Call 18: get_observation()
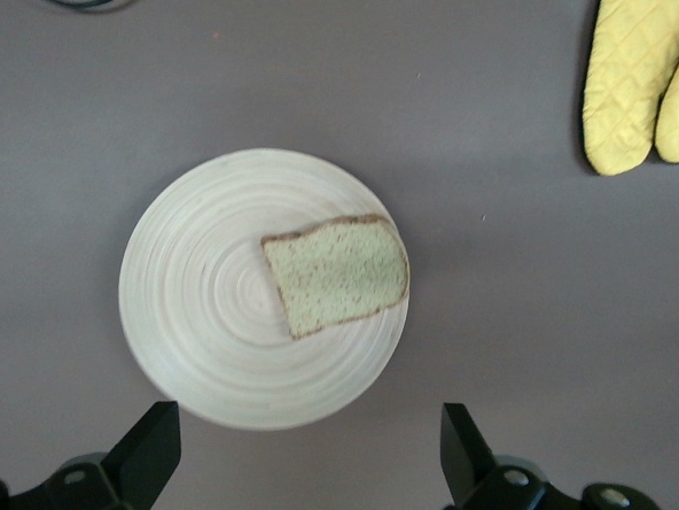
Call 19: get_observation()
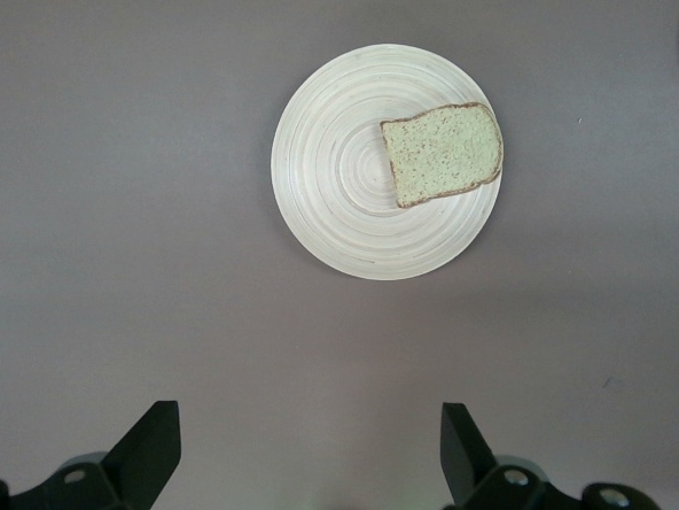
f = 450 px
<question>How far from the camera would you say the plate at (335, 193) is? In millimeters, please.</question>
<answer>615 mm</answer>
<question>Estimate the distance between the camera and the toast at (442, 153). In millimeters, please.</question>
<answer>575 mm</answer>
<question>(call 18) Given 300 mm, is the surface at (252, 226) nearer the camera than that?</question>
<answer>no</answer>
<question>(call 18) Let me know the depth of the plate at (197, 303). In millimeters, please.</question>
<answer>473 mm</answer>
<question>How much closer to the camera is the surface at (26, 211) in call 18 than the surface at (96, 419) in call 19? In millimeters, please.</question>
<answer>273 mm</answer>
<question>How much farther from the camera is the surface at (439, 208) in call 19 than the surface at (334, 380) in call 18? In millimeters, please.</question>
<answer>92 mm</answer>
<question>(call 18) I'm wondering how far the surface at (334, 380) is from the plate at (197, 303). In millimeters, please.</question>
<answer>175 mm</answer>
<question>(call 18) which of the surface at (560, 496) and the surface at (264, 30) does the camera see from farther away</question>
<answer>the surface at (264, 30)</answer>
